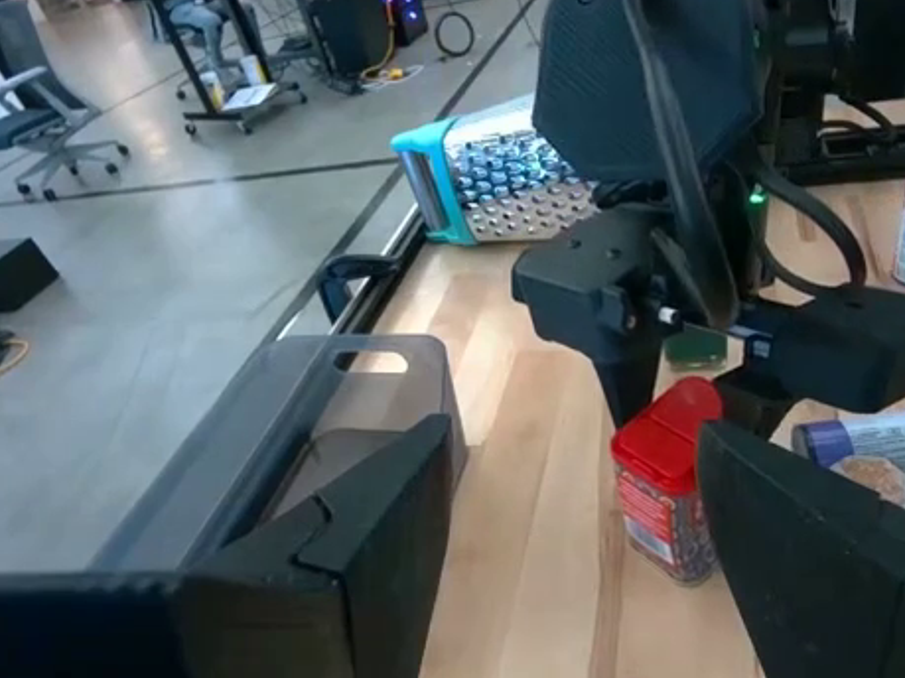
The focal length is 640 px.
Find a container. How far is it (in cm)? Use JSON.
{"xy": [655, 442], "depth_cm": 29.8}
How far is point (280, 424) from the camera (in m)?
0.43
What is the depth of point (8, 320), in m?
2.60
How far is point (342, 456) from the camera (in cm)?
44.5
